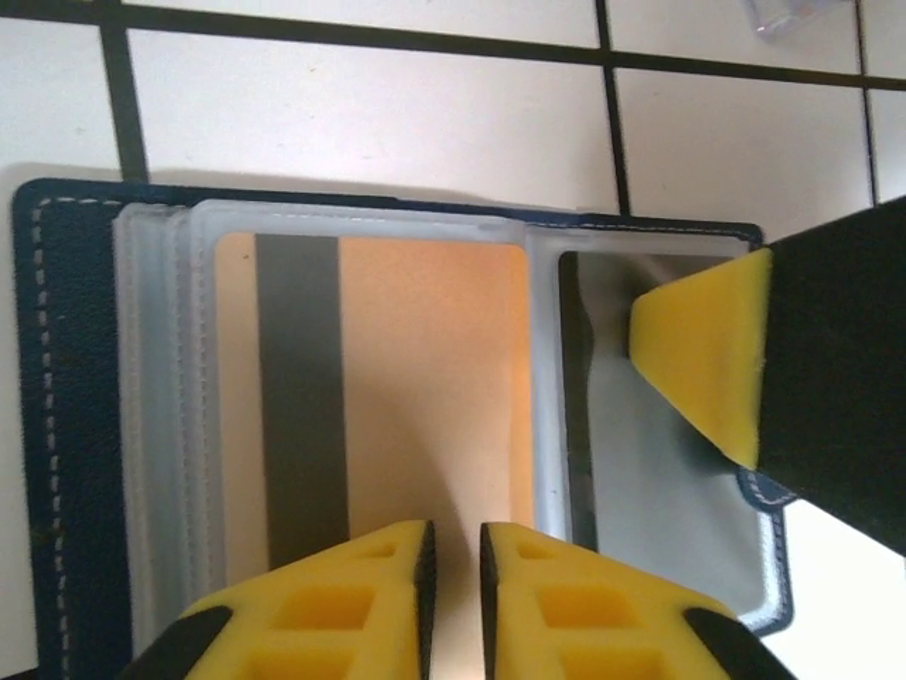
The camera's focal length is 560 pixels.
### The card holder at 31,425 - right of the hand or not? Write 1 for yes and 0 for no.
0

### In the wrist view, how should the gripper be shifted to sit in line with the tan-gold credit card at 411,397 in mm?
8 left / 21 up

### Tell me the up/down offset of the card holder at 31,425 relative to the end effector's line of sight in the wrist image. Give it in mm.
26 up

### How far ahead of the fingertips is the tan-gold credit card at 411,397, measured along the gripper's pointing direction in mm? Number only.
13

